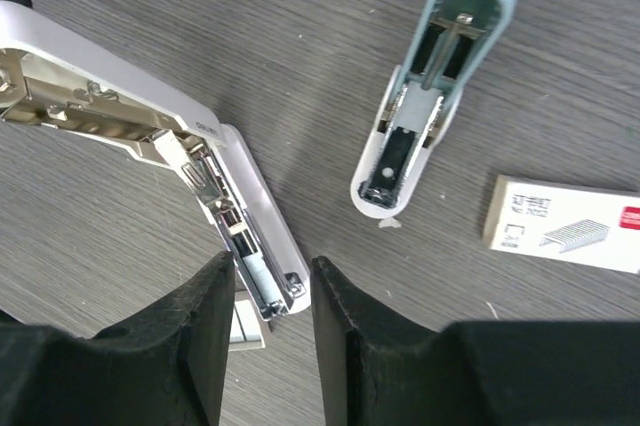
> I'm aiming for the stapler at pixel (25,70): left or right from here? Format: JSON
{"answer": "left"}
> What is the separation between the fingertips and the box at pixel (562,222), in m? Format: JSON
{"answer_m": 0.117}
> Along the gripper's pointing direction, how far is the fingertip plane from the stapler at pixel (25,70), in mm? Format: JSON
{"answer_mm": 16}
